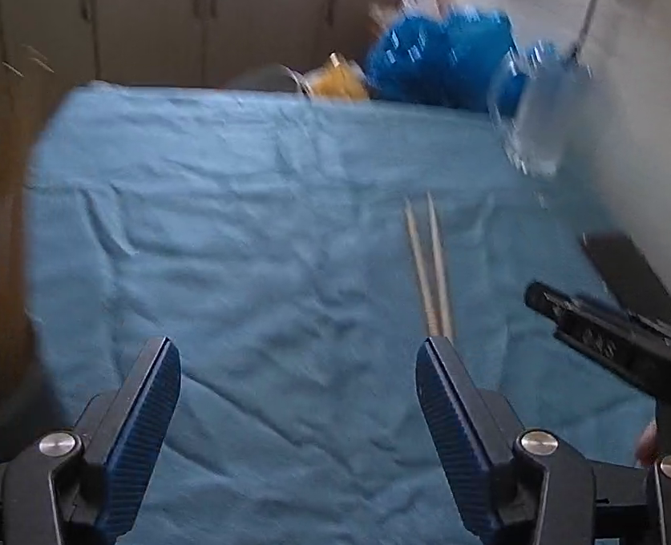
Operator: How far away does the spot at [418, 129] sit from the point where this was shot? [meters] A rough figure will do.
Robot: 0.64 m
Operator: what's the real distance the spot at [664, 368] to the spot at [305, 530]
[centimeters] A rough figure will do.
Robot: 21 cm
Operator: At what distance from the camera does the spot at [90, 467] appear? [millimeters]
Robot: 73 mm
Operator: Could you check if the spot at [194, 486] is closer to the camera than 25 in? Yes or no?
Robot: Yes
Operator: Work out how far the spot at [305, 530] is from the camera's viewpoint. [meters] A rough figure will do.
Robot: 0.26 m
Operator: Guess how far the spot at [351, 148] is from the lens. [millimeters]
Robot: 570 mm
